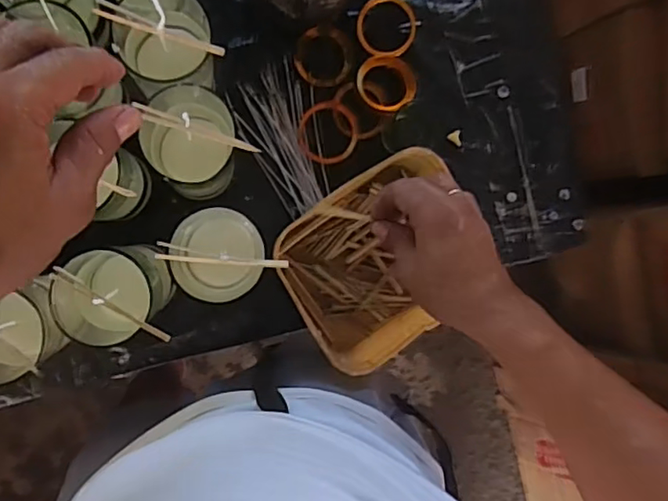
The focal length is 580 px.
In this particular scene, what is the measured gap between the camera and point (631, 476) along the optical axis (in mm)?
397

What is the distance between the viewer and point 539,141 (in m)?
0.667

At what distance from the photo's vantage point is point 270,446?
32.2cm

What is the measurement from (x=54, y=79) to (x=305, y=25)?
42.4 cm

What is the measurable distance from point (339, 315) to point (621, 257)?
816mm

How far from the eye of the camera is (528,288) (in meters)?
1.424

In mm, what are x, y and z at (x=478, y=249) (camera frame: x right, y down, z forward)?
(107, -1, 456)

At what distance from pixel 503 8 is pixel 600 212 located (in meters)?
0.954

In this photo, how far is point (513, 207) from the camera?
66.2cm

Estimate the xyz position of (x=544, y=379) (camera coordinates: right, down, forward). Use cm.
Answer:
(14.5, 9.0, 43.0)

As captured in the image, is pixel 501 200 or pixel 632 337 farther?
pixel 632 337

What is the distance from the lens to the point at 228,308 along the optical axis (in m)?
0.604

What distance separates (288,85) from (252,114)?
49mm

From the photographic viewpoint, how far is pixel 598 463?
411mm

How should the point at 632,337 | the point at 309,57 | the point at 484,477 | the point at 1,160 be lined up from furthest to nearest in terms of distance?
the point at 484,477 > the point at 632,337 > the point at 309,57 > the point at 1,160

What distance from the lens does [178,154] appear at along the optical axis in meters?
0.486

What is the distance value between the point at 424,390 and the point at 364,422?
1.040 m

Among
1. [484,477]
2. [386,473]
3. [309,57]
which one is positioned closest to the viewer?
[386,473]

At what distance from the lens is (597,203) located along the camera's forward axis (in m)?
1.480

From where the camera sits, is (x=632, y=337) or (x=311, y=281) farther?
(x=632, y=337)

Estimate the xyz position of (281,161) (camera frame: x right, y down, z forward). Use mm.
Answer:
(-57, -94, 608)

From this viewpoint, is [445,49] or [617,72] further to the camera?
[617,72]

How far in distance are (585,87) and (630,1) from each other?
225 millimetres
